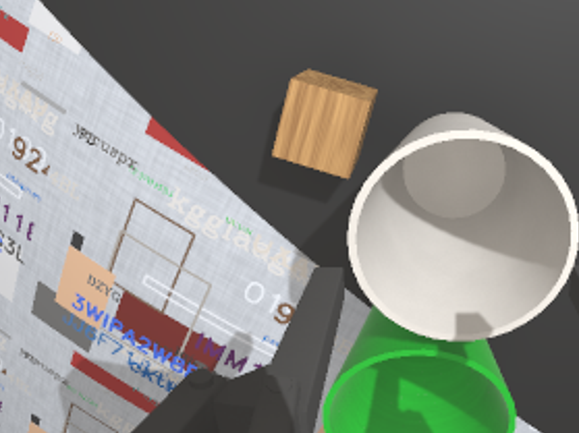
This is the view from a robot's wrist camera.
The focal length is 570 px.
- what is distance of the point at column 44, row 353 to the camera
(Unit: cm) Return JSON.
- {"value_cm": 40.1}
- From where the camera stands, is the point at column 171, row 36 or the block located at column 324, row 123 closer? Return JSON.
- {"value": "block located at column 324, row 123"}
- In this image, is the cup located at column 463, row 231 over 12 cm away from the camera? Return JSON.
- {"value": true}
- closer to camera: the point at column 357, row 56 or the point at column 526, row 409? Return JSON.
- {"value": "point at column 357, row 56"}
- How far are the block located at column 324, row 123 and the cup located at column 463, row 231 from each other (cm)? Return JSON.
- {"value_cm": 8.8}
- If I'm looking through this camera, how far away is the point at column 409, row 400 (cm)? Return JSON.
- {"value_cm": 29.5}
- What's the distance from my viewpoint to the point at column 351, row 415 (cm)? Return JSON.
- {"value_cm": 26.7}
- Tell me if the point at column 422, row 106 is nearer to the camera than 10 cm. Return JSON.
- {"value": false}
